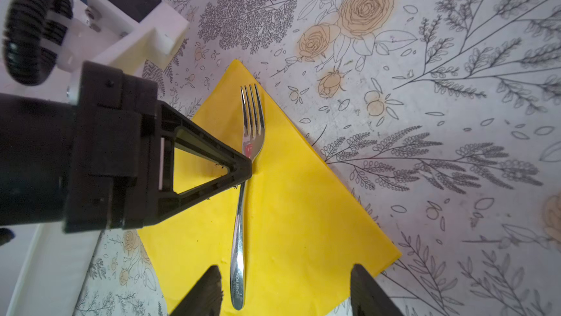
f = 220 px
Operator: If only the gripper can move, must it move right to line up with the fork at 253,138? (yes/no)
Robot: no
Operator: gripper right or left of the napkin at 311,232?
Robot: left
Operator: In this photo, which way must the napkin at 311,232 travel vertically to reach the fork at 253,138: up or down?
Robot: up
